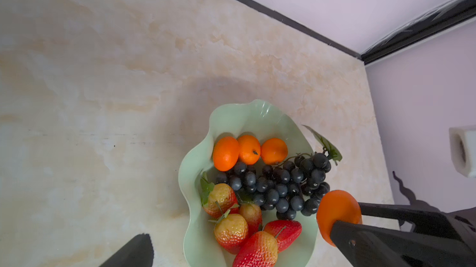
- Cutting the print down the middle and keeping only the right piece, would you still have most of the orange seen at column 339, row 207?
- Yes.
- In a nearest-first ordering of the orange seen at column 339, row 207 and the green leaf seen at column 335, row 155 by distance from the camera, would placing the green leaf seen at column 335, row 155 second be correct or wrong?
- Correct.
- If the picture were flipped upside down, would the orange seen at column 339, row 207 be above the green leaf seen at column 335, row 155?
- Yes.
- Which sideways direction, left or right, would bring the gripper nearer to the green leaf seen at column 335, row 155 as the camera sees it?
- Right.
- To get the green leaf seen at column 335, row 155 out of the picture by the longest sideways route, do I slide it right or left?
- Left.
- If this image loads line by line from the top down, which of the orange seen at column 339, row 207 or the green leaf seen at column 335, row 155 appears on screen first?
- The green leaf.
